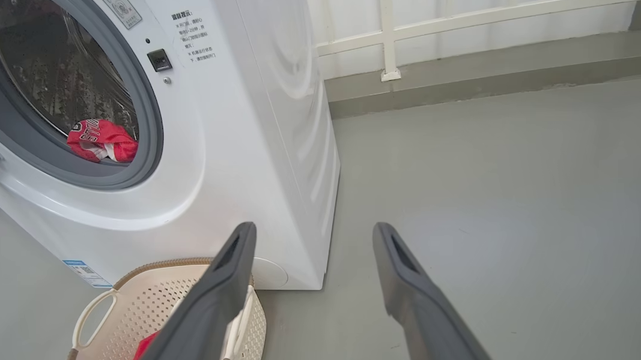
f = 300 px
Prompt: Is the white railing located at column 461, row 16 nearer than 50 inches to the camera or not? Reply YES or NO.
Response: YES

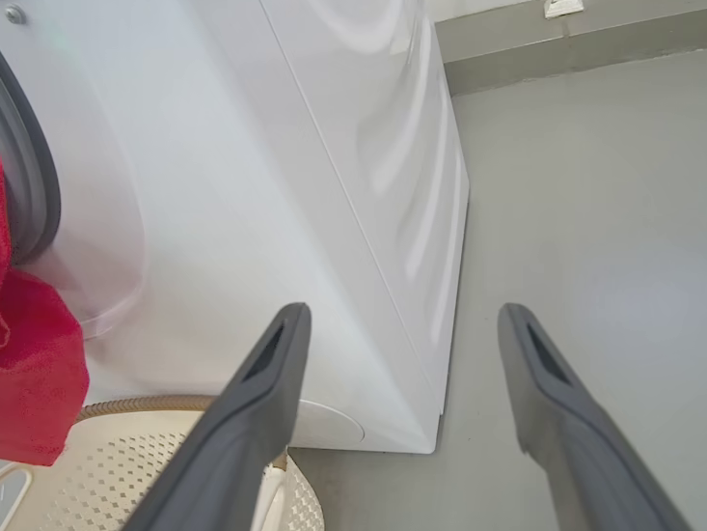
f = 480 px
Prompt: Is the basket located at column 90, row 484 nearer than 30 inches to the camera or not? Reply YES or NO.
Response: YES

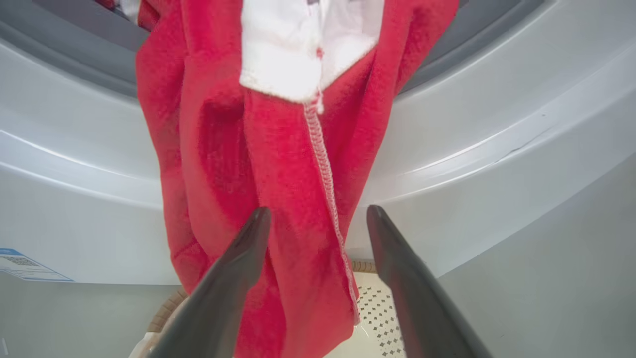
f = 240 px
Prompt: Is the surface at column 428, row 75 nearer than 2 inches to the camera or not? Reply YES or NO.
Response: NO

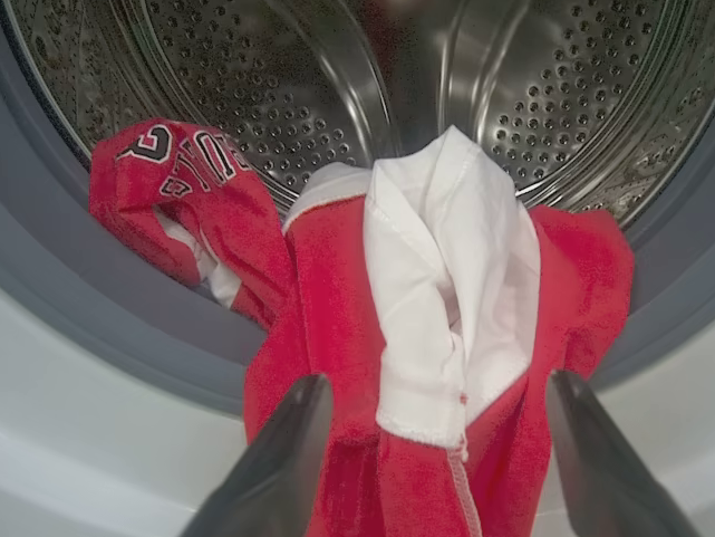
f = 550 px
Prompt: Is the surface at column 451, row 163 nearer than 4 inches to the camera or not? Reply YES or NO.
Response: NO

